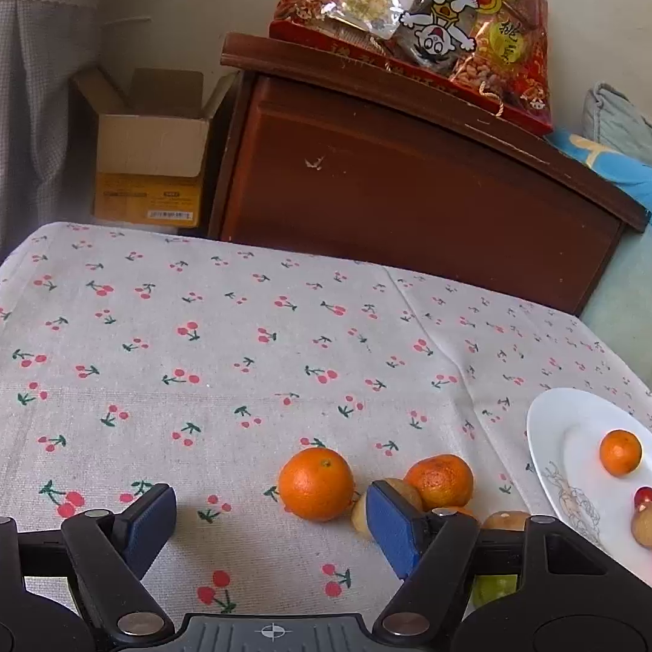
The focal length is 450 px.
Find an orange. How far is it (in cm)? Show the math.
Position in the image: (316, 484)
Opposite edges: (301, 451), (331, 518)
Size in the image = sqrt((331 - 301)^2 + (518 - 451)^2) = 73 px
True size ≈ 2.8 cm
Depth = focal length * true size / size in the image = 450 * 2.8 / 73 = 17.3 cm
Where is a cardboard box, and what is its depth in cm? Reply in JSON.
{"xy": [151, 131], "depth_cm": 41.9}
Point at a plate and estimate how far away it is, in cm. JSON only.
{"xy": [568, 422], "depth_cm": 26.5}
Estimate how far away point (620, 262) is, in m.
0.414
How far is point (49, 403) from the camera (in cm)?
18.3
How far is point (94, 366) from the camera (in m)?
0.209
